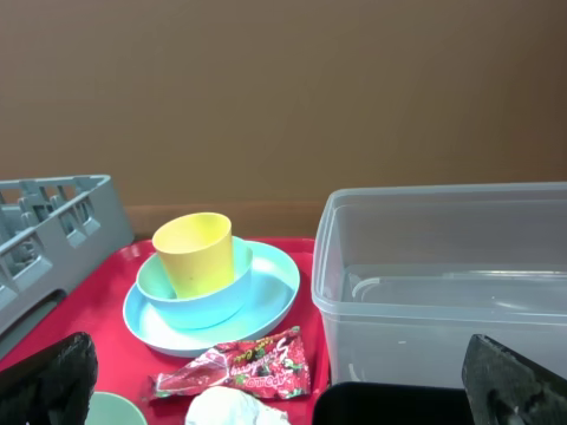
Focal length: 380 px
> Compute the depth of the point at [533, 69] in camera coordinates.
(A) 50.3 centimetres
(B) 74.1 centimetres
(A)
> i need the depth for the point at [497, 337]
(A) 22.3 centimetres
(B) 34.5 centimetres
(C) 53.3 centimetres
(A)
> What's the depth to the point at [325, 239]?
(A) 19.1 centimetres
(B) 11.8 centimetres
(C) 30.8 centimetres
(C)
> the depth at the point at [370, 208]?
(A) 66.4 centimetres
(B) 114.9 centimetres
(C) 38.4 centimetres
(C)
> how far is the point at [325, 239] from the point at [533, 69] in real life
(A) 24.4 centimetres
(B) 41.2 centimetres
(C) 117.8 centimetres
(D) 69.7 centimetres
(B)
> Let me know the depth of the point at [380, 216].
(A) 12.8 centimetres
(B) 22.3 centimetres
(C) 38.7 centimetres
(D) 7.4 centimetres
(C)
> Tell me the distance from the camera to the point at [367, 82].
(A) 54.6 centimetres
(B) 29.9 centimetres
(A)
